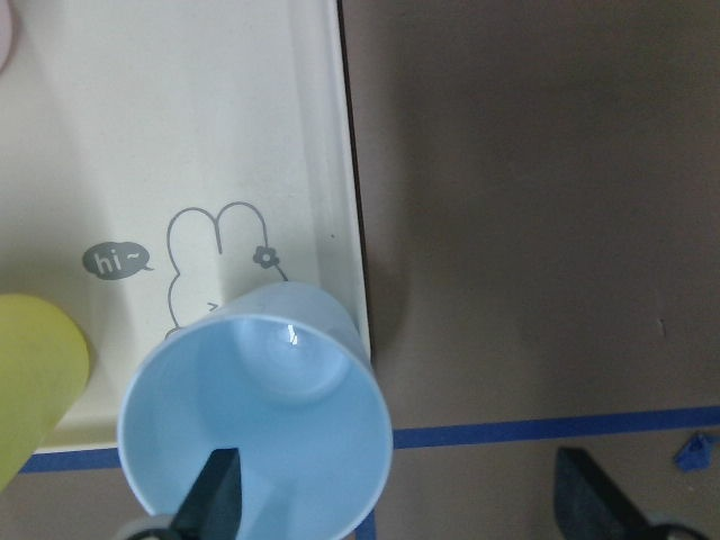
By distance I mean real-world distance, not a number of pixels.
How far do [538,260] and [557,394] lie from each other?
63 mm

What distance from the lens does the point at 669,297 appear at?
0.742 ft

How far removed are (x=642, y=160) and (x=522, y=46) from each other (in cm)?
6.8

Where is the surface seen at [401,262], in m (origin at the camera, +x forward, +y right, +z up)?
(0.223, 0.016, 0.004)

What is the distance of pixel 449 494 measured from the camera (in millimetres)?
247

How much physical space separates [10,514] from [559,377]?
268 mm

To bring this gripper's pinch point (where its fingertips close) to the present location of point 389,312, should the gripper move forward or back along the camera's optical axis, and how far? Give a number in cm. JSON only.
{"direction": "forward", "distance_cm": 6.8}

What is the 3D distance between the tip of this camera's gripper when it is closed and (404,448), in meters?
0.086

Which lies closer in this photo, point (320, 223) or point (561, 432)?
point (320, 223)

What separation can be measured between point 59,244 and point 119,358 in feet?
0.180

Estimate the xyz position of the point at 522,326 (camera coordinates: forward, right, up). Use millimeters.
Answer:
(229, 70, -24)

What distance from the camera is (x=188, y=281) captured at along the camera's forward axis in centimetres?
22.4

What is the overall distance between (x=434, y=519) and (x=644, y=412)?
0.109 m

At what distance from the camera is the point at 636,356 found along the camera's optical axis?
23.2cm

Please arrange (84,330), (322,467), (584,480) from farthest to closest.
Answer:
(84,330) > (322,467) > (584,480)

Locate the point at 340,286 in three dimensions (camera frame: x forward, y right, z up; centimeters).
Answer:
(22.2, -1.0, -0.6)

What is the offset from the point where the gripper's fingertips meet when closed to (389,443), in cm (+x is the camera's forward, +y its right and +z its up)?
(-1.5, -0.5, 1.0)

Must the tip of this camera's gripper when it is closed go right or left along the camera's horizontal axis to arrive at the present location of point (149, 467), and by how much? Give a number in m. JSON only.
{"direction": "left", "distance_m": 0.076}

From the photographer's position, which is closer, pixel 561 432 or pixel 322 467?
pixel 322 467

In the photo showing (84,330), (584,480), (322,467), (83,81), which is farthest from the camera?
(84,330)

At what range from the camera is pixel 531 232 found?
0.220 meters

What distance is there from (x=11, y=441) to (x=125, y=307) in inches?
2.86

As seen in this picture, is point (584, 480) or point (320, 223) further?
point (320, 223)

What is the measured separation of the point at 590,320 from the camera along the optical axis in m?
0.228

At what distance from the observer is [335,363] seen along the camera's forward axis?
22.9 centimetres

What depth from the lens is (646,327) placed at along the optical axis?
229mm

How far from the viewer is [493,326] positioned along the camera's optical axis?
22.9cm
